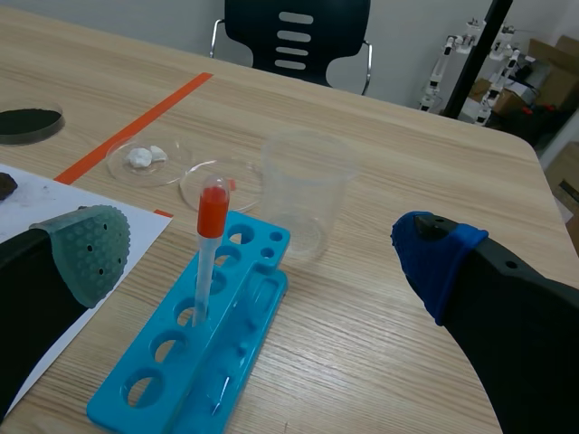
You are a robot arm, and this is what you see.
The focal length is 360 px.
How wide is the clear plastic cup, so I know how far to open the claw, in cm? 6.6
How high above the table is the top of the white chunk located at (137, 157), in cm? 1.5
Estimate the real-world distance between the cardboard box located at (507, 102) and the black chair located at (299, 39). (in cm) 131.0
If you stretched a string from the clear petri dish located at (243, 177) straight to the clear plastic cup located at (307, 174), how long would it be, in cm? 10.8
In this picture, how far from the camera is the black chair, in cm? 117.1
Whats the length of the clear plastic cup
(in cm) 11.2
